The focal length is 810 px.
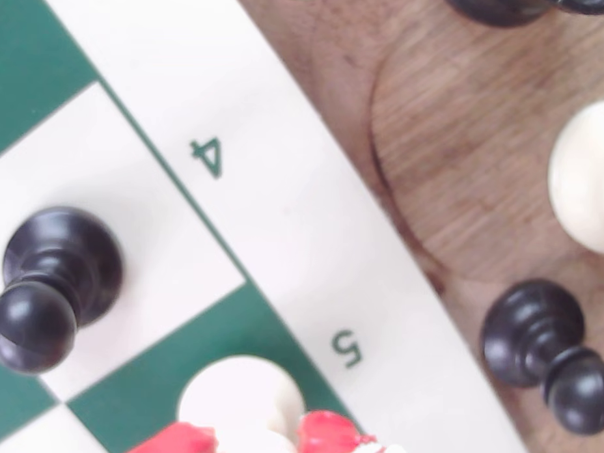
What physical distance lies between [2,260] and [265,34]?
51 millimetres

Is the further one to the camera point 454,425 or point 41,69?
point 454,425

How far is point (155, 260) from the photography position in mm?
118

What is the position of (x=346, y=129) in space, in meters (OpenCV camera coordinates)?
(0.007, -0.014, 0.117)

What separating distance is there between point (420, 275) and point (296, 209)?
0.072 ft

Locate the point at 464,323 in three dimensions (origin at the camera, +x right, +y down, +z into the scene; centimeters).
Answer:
(2.6, 1.5, 12.7)

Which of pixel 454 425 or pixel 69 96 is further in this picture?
pixel 454 425

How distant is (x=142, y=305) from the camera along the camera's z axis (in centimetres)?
11.9

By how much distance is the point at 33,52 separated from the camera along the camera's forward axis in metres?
0.108

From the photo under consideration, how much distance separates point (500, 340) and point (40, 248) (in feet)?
0.235

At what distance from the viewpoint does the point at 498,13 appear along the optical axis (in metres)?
0.107

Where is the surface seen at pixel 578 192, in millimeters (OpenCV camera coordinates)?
(43, -6, 116)

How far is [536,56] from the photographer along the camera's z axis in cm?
11.7

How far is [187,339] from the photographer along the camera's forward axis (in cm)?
12.1

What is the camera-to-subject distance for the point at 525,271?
0.126 meters

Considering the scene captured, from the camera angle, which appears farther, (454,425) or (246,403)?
(454,425)

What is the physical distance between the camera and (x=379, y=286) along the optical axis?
122mm

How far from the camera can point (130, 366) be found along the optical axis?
0.122m

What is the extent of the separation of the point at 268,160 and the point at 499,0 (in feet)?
0.135

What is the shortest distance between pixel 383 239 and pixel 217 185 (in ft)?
0.085
